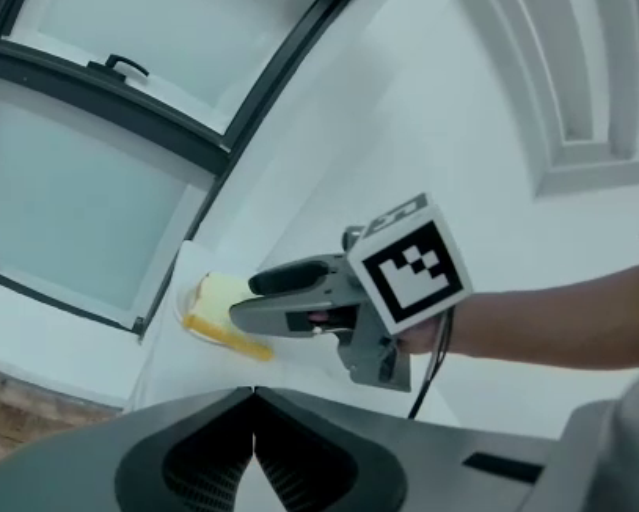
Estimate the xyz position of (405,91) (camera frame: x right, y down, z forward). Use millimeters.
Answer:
(204, -350, 473)

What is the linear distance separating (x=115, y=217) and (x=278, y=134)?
60.3cm

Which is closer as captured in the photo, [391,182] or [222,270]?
[222,270]

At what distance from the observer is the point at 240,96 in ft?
1.921

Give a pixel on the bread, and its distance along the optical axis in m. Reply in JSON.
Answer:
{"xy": [219, 307], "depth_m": 0.266}

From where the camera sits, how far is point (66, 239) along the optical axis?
1.683 feet

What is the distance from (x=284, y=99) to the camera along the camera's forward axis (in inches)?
19.65

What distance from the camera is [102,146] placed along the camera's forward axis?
464 millimetres

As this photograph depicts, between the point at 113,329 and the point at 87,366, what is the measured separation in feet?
0.677

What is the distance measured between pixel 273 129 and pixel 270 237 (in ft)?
0.759

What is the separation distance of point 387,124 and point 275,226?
328 mm

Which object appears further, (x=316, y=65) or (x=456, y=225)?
(x=456, y=225)

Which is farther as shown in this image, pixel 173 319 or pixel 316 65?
pixel 316 65

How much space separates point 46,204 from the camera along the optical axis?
1.410 ft

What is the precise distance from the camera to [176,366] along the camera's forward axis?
0.632 ft

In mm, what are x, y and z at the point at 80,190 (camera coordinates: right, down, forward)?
(-714, -222, 481)

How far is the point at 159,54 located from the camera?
427 mm

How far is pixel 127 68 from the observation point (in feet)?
1.315
